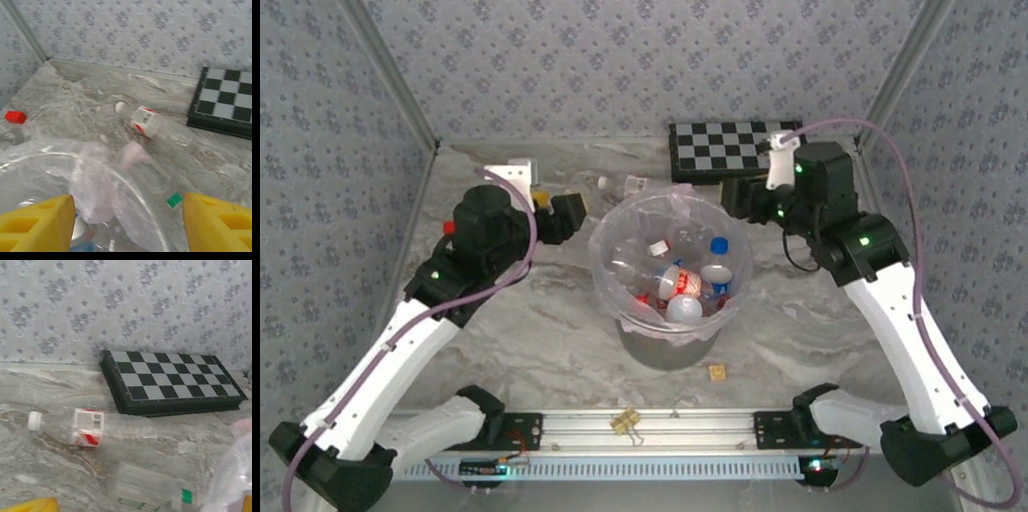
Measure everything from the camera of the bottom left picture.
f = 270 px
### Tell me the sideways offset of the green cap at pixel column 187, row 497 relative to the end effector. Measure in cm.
Around 6.3 cm to the right.

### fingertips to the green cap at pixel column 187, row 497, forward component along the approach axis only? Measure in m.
About 0.271 m, forward only.

